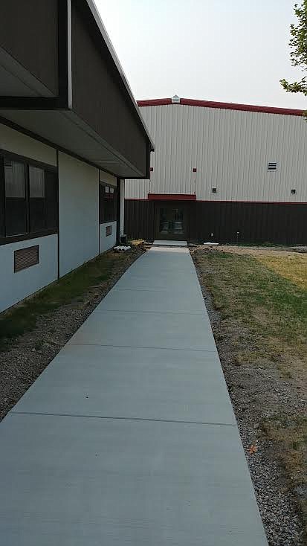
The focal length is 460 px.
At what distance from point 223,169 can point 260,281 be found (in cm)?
1341

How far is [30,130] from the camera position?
7578mm

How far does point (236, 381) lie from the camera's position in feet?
15.8

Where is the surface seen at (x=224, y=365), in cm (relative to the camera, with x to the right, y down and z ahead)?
(81, 107, 533)

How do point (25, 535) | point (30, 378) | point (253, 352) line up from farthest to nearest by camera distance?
point (253, 352) → point (30, 378) → point (25, 535)

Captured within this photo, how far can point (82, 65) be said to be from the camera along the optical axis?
19.8 ft

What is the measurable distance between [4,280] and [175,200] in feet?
56.2

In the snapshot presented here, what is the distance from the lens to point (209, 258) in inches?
629

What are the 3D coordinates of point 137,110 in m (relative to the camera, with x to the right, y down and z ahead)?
(-0.43, -4.25, 12.09)

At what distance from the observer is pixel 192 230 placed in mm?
23781

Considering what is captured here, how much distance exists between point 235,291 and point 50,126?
4.94 meters

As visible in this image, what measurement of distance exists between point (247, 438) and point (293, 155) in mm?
22053

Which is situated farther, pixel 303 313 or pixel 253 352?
pixel 303 313

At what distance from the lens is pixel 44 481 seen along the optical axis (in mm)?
2957

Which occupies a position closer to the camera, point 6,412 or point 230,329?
point 6,412

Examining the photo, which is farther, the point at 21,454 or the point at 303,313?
the point at 303,313

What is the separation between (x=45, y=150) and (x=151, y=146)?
33.8 ft

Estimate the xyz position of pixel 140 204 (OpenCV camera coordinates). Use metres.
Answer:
(-0.64, -3.47, 23.58)

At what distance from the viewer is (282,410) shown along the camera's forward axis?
4141 millimetres

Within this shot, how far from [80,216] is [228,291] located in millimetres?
4685

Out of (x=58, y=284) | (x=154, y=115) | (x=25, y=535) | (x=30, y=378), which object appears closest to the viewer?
(x=25, y=535)

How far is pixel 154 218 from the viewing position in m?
23.6

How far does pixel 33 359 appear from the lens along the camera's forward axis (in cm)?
529
